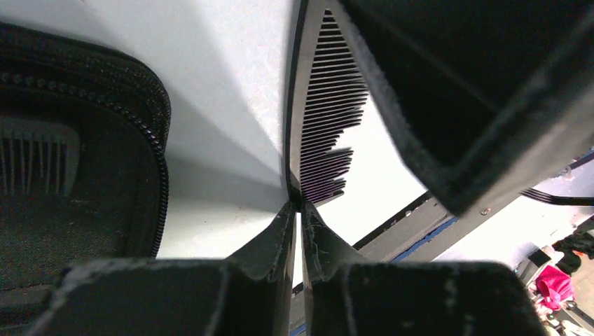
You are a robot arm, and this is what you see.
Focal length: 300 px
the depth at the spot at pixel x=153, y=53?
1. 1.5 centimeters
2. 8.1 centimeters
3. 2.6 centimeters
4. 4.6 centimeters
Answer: 2
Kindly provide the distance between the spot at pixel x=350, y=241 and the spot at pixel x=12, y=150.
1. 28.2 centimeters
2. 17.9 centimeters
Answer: 2
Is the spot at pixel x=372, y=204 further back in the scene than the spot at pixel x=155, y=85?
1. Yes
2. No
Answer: 1
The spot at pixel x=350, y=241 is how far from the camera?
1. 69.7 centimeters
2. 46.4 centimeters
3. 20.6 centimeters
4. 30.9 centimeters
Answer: 3
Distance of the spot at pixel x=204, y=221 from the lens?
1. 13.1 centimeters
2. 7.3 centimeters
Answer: 1
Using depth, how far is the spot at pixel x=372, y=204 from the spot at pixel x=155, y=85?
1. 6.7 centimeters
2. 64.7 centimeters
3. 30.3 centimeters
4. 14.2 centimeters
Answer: 4
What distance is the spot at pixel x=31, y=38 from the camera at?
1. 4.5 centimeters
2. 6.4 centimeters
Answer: 2
